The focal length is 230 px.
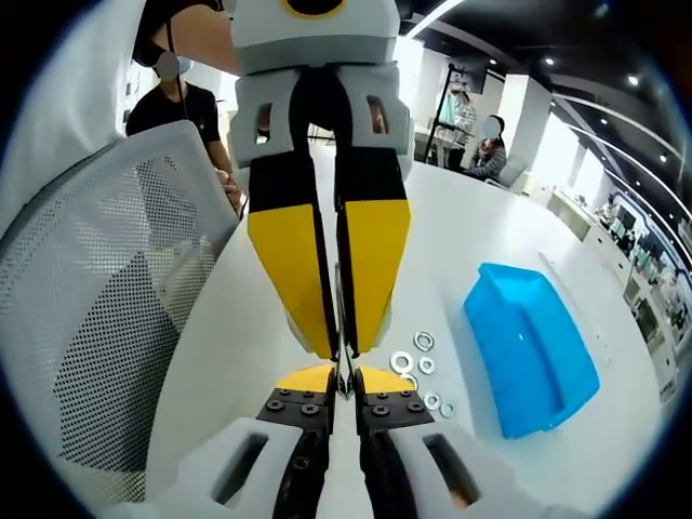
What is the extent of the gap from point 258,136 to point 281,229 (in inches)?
1.67

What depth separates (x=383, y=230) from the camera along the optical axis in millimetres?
67

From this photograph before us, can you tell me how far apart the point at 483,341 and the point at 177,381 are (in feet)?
0.846

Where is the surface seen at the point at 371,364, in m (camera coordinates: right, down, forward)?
(0.018, 0.076, 0.161)

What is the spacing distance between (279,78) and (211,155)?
0.902 m

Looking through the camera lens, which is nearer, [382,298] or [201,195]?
[382,298]

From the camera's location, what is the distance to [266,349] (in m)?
0.156

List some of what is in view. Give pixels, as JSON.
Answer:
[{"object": "mesh office chair", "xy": [109, 304]}]

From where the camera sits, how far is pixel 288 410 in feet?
0.219

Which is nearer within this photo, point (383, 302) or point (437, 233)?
point (383, 302)

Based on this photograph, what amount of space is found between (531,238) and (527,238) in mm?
29

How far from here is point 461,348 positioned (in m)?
0.180

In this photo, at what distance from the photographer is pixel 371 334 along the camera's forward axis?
66 millimetres

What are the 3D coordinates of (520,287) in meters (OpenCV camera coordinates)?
(0.205, 0.027, 0.214)

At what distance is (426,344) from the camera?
181mm

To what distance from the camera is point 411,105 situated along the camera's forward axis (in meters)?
3.041

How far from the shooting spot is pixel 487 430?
0.119m

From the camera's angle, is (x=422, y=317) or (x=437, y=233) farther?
(x=437, y=233)
